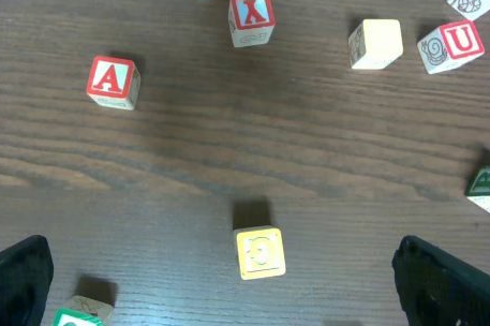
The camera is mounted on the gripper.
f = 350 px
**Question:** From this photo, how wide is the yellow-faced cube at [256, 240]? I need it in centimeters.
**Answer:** ~3.0cm

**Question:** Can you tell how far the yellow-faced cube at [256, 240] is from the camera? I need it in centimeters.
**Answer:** ~23.2cm

